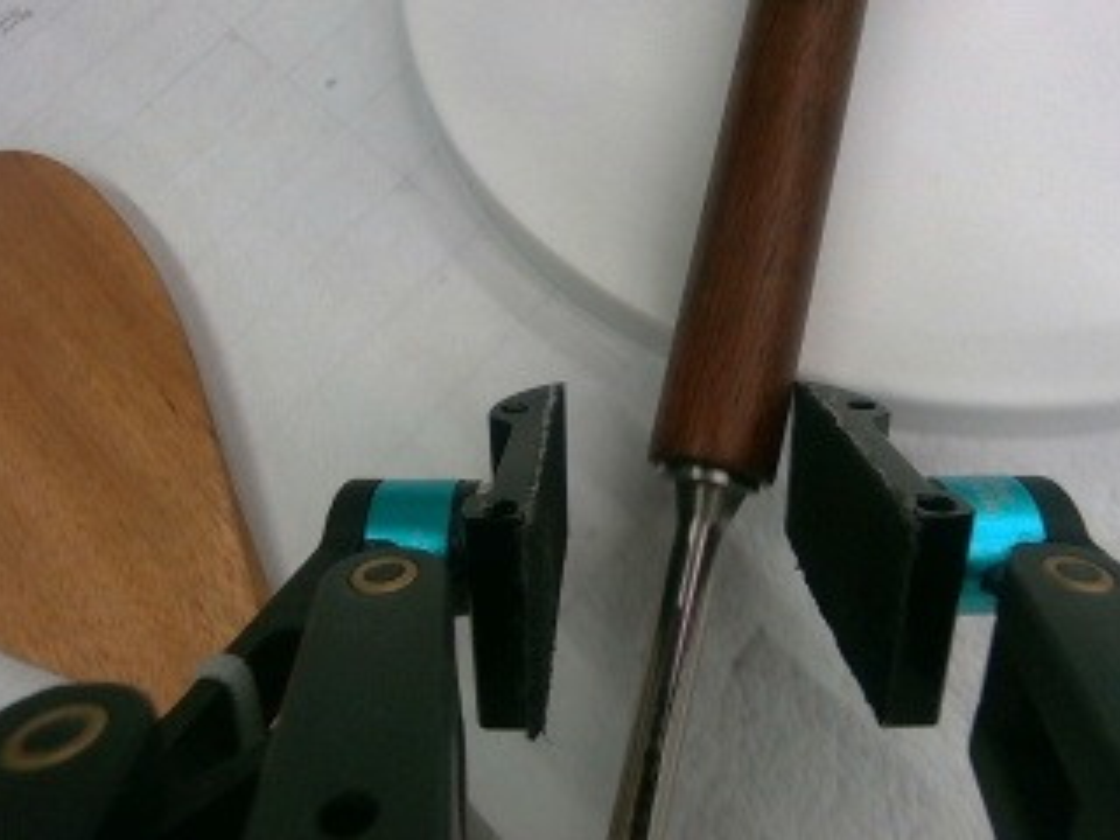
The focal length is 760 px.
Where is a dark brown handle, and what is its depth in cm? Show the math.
Position in the image: (747, 288)
Endpoints: (704, 220), (817, 243)
Span in the image = √((817 - 704)² + (243 - 220)²) = 115 px
Actual span ≈ 1.3 cm
Distance from the camera = focal length × actual span / span in the image = 760 × 1.3 / 115 = 8.6 cm
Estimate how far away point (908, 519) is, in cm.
6.7
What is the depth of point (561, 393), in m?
0.10
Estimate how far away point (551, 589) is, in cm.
8.1
